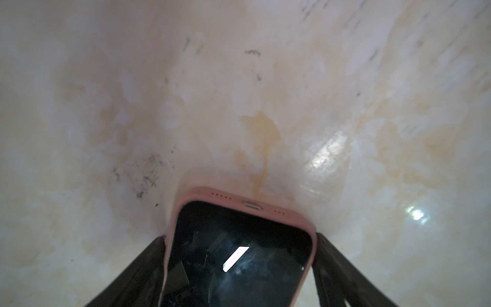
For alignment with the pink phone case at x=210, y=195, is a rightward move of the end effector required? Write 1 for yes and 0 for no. 0
